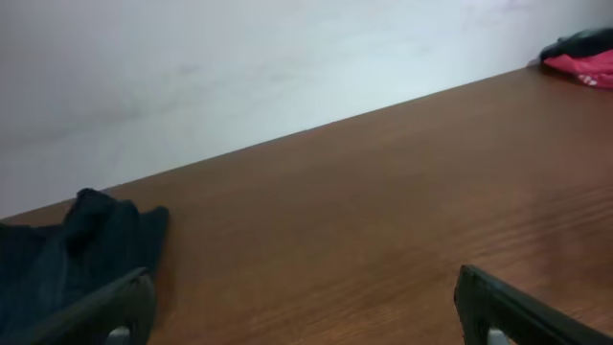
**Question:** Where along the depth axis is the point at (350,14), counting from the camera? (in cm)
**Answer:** 56.2 cm

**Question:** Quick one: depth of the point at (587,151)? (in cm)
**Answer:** 39.9 cm

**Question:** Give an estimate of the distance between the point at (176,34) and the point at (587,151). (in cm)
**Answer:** 62.5 cm

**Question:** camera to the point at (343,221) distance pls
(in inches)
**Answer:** 14.9 in

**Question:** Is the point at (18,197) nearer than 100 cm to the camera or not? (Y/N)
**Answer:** Y

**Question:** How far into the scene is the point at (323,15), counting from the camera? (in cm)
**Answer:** 55.2 cm

